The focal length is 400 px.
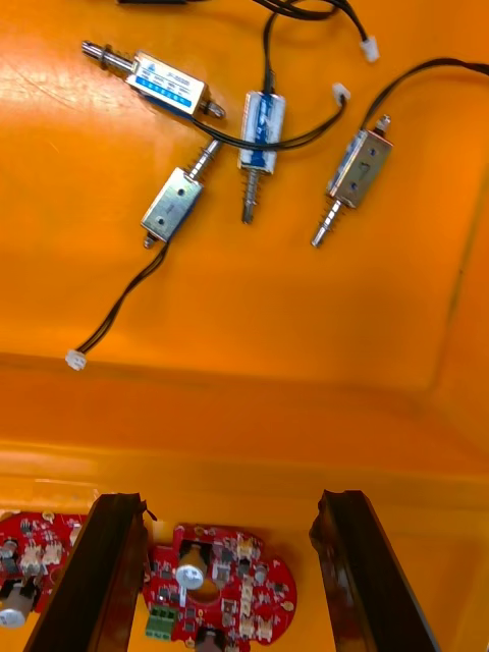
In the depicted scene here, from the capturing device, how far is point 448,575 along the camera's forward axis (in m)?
0.182

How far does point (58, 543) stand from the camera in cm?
21.2

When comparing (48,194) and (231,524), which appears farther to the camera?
(48,194)

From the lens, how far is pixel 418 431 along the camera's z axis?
0.179 metres

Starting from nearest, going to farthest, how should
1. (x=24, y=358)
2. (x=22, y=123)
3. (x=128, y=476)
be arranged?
(x=128, y=476) → (x=22, y=123) → (x=24, y=358)

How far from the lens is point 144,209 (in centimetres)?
18.4

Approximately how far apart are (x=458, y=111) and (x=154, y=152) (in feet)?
0.453

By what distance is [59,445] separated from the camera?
0.471 feet

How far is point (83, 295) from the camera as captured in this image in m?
0.193

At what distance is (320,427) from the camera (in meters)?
0.173

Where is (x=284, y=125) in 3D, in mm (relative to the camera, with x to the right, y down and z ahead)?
(22, -84, 176)

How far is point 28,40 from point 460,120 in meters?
0.191

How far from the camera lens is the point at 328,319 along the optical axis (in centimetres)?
20.1

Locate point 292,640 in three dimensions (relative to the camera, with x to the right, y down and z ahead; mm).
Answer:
(37, 210, 255)

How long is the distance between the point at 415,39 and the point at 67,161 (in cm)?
16.0

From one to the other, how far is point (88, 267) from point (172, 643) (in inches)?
9.43

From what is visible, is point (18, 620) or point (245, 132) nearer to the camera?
point (245, 132)

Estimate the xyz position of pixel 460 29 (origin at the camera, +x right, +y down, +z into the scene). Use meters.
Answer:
(0.097, -0.123, 0.169)

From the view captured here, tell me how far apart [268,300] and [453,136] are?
0.371 feet

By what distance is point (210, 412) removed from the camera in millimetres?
174

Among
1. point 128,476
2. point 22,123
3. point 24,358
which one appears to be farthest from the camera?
point 24,358

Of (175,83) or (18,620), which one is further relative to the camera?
(18,620)

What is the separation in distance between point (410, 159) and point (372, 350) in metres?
0.094
